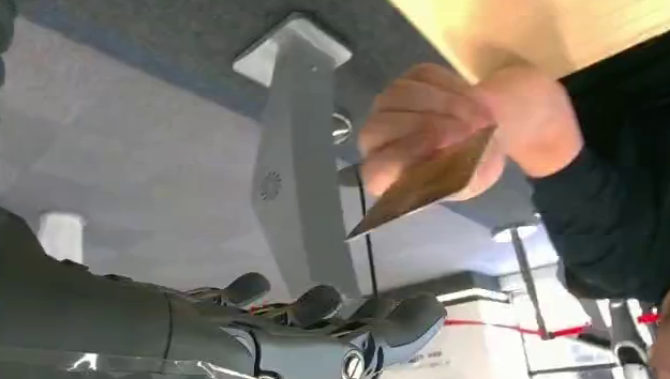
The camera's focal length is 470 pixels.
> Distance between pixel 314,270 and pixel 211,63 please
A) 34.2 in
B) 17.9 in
A
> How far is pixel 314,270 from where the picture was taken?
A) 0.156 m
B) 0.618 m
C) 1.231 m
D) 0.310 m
C
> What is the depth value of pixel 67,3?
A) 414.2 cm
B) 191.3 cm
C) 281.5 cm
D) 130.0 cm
D
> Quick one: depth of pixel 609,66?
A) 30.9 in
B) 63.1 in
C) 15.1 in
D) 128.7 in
A
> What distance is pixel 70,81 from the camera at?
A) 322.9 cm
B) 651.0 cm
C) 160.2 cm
C
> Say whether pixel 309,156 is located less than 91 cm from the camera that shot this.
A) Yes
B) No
B
